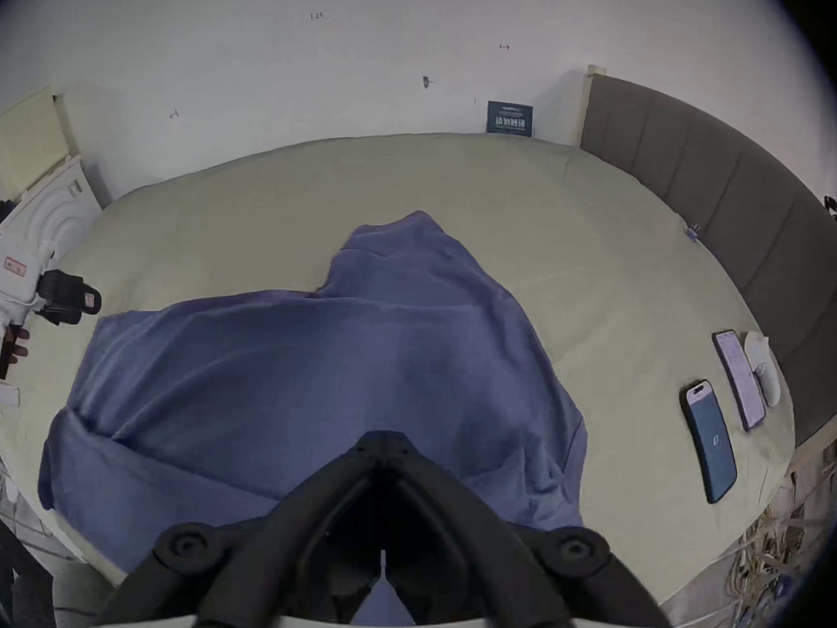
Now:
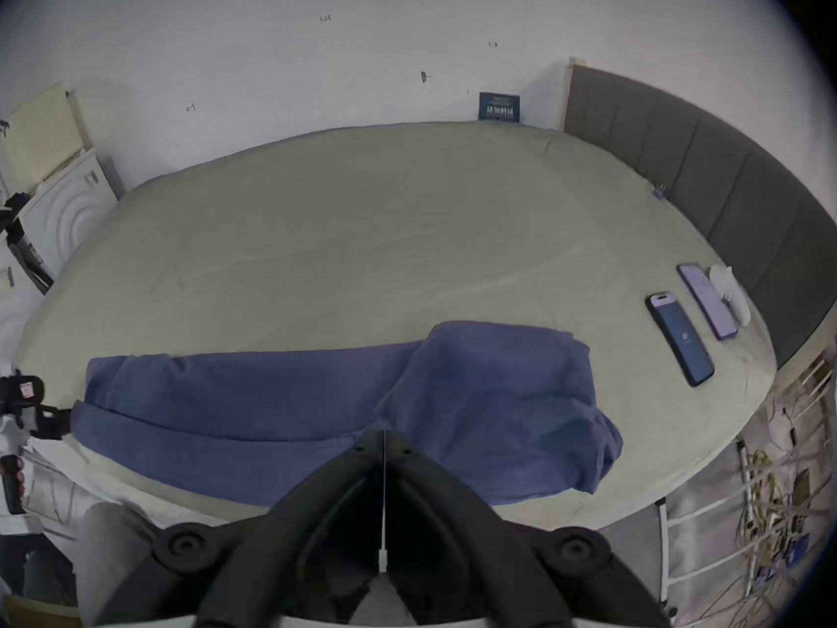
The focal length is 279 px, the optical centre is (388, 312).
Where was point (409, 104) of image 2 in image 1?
[410, 113]
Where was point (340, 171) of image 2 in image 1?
[320, 196]
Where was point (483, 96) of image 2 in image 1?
[492, 106]
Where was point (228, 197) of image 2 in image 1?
[196, 224]
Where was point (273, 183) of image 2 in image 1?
[244, 209]
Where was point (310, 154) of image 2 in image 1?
[293, 171]
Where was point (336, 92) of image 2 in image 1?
[329, 99]
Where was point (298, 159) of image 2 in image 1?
[279, 177]
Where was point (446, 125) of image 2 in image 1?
[451, 138]
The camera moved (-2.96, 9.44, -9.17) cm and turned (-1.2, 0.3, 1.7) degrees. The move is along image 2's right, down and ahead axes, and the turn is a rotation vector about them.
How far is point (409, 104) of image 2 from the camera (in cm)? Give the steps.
In image 1: (410, 113)
Lens distortion: too large to triangulate
Estimated depth ~ 87.7 cm
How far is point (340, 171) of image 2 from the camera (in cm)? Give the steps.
In image 1: (320, 196)
Lens distortion: too large to triangulate
Estimated depth ~ 58.4 cm
